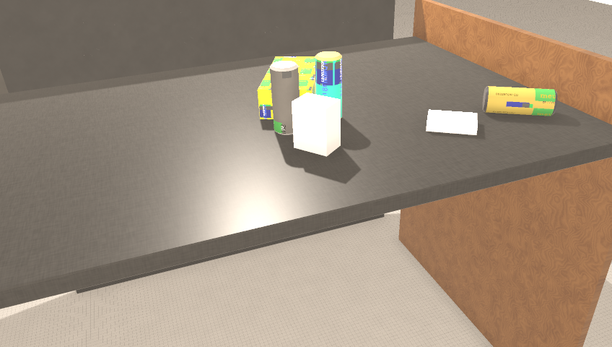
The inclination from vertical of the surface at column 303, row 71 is 90°.
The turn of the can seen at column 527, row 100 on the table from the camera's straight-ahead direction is 75°.
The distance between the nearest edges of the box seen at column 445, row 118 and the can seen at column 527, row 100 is 3.8 cm.
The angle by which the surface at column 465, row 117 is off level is 0°.
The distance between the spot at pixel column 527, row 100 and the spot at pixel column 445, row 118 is 17.2 cm.
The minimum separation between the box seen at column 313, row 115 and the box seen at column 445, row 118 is 17.5 cm.
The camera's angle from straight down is 60°.
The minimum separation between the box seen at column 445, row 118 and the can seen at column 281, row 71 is 24.3 cm.
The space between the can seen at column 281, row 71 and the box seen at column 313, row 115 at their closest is 2.9 cm.
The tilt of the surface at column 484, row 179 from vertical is 1°.
